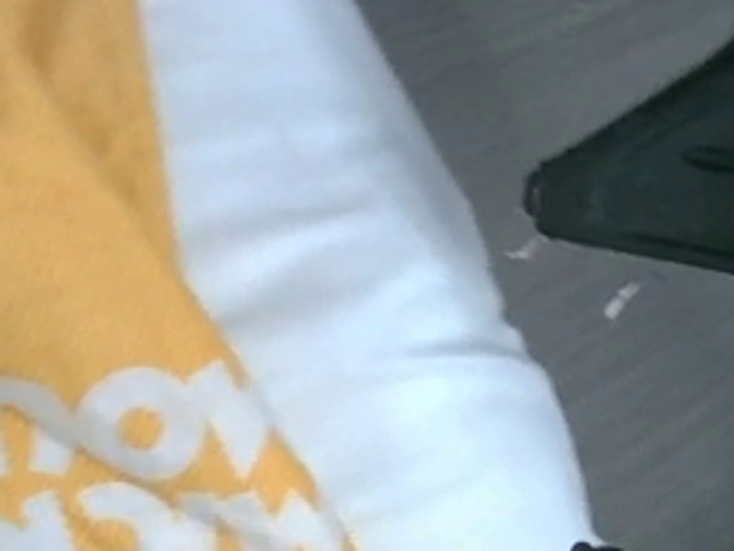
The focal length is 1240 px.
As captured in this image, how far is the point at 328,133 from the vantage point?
308 millimetres

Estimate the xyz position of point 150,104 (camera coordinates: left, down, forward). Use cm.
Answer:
(4.9, -3.7, 27.8)

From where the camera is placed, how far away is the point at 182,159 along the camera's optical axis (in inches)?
11.19

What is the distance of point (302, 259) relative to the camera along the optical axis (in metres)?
0.288

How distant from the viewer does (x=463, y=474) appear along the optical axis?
29.9 centimetres

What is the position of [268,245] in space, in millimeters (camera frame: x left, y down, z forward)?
(23, -6, 284)

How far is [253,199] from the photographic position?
0.945 feet

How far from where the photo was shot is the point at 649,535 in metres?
0.610

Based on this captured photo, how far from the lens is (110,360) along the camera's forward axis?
24.0 cm

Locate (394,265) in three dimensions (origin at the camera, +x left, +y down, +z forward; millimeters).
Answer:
(-6, -2, 299)

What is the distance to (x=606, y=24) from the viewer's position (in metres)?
0.640

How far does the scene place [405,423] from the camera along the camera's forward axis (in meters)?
0.291

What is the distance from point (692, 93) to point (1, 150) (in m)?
0.149

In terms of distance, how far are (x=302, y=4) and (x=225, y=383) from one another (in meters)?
0.119
